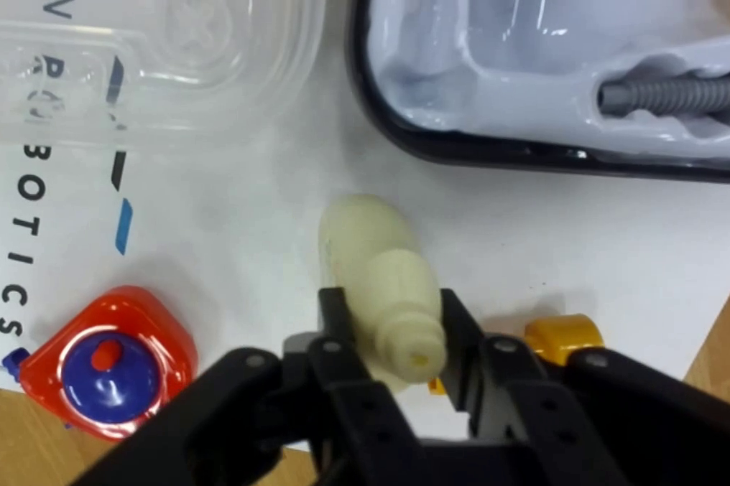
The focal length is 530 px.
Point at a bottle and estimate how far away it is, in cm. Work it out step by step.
Location: (377, 273)
Edge pixels: (349, 307), (430, 267)
Span in the image = √((430 - 349)² + (307 - 267)²) = 90 px
Physical span ≈ 2.7 cm
Distance = focal length · physical span / span in the image = 530 · 2.7 / 90 = 15.9 cm
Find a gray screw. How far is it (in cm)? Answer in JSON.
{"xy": [682, 93], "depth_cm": 15.5}
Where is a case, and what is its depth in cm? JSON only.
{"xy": [524, 108], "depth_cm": 15.3}
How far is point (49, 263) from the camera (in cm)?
20.7
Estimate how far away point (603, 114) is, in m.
0.159
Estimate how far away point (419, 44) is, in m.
0.150
